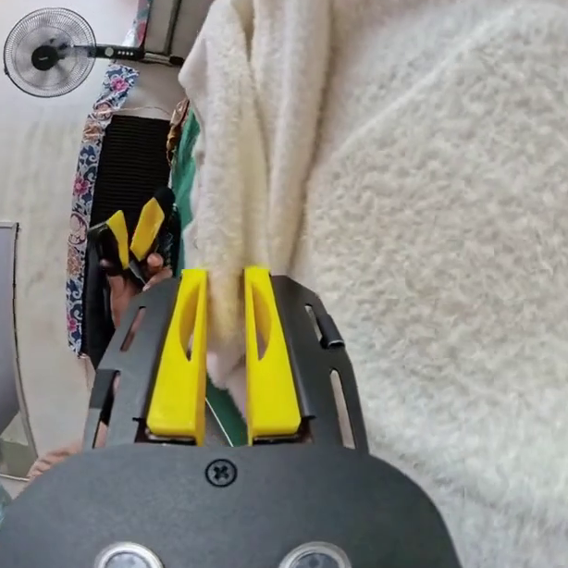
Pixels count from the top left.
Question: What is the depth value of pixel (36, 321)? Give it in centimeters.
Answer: ~96 centimeters

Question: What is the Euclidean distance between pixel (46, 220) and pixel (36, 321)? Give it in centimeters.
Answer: ~57 centimeters

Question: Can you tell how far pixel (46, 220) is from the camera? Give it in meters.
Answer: ~0.96 meters

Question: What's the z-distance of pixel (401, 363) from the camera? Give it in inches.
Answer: ~4 inches

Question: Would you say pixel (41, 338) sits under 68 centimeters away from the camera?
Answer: no

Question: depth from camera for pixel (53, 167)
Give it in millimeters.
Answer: ~932 millimeters

